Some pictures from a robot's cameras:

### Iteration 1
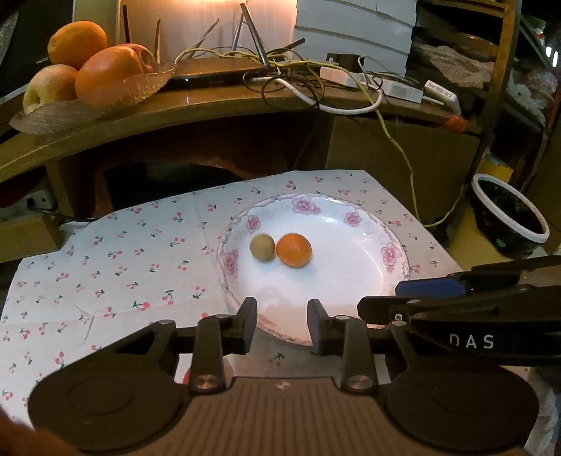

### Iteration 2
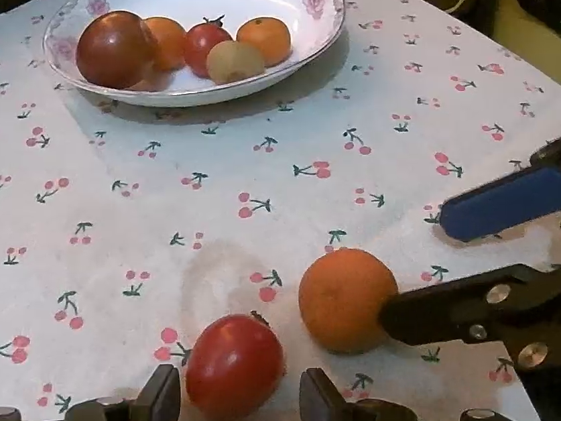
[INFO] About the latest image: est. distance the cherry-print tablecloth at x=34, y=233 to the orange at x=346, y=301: 14.2cm
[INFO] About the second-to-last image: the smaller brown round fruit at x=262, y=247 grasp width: 2.4cm
